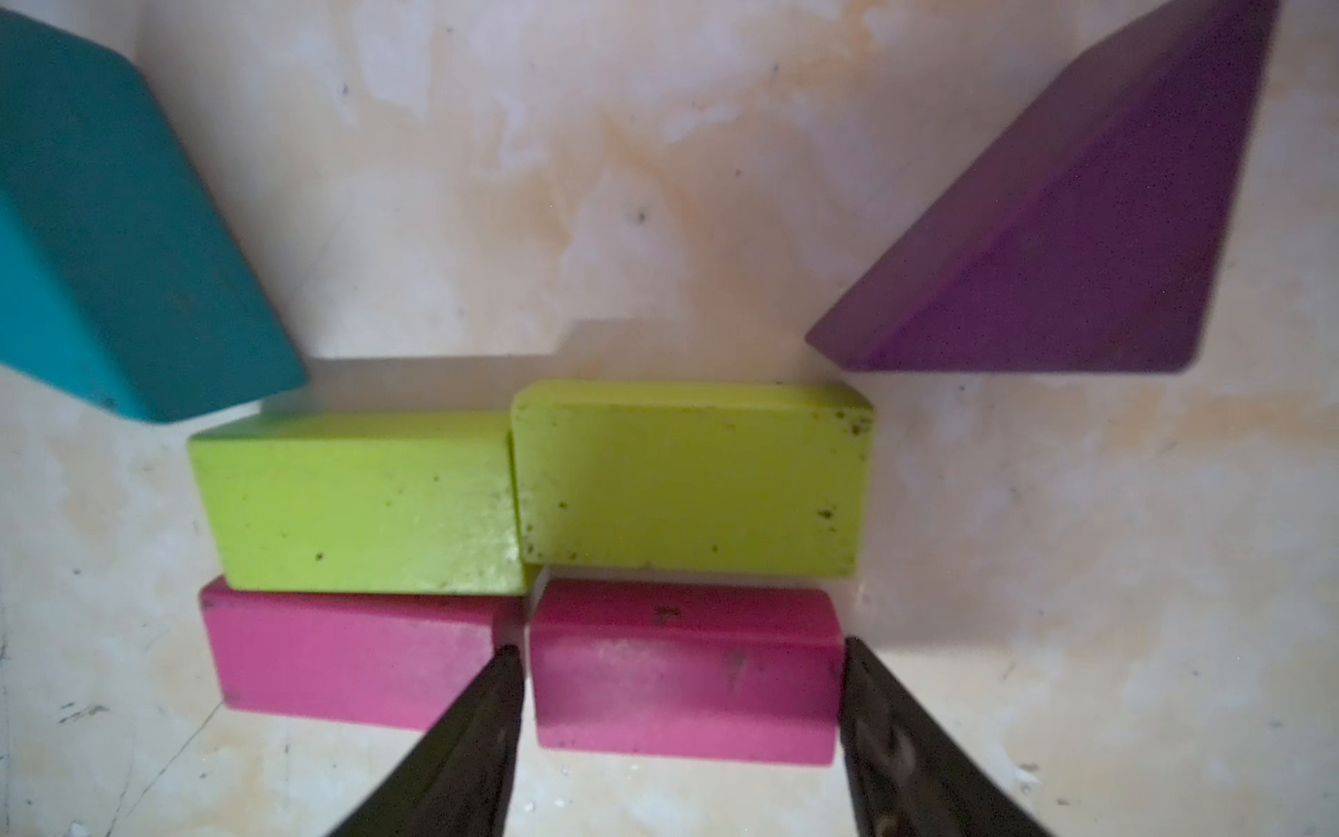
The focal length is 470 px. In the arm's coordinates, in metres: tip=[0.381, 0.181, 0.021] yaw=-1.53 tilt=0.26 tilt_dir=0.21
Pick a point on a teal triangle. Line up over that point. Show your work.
Teal triangle: pixel (123, 240)
Where the gripper would land: (673, 681)
Gap right in the image ≈ -0.081 m
Gap up in the image ≈ 0.077 m
Image right, in the arm's axes = (cos(yaw), sin(yaw)) = (cos(-1.53), sin(-1.53)) = (0.041, -0.999)
Image up, in the arm's axes = (-sin(yaw), cos(yaw)) = (0.999, 0.041)
Move = gap right · image right + gap up · image up = -0.081 · (0.041, -0.999) + 0.077 · (0.999, 0.041) = (0.074, 0.084) m
Goal = tip + move = (0.381, 0.181) + (0.074, 0.084) = (0.455, 0.265) m
Length of the move = √(0.074² + 0.084²) = 0.112 m
Lined up before the move (within 0.02 m)? 0.112 ≥ 0.02, so no
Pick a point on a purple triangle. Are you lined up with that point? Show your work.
Purple triangle: pixel (1071, 217)
Where the gripper would land: (673, 681)
Gap right in the image ≈ 0.047 m
Gap up in the image ≈ 0.078 m
Image right, in the arm's axes = (cos(yaw), sin(yaw)) = (cos(-1.53), sin(-1.53)) = (0.041, -0.999)
Image up, in the arm's axes = (-sin(yaw), cos(yaw)) = (0.999, 0.041)
Move = gap right · image right + gap up · image up = 0.047 · (0.041, -0.999) + 0.078 · (0.999, 0.041) = (0.080, -0.044) m
Goal = tip + move = (0.381, 0.181) + (0.080, -0.044) = (0.461, 0.137) m
Length of the move = √(0.080² + (-0.044)²) = 0.091 m
Lined up (within 0.02 m)? 0.091 ≥ 0.02, so no
